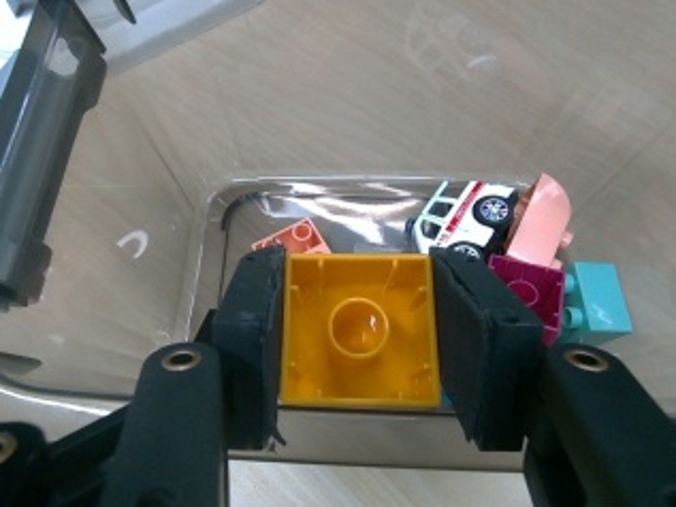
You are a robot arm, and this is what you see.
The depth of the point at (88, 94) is 6 inches.
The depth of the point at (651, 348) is 9 inches.
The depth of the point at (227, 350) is 3 inches.
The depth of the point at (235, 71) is 12 inches.
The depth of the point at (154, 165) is 8 inches.
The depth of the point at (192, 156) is 9 inches.
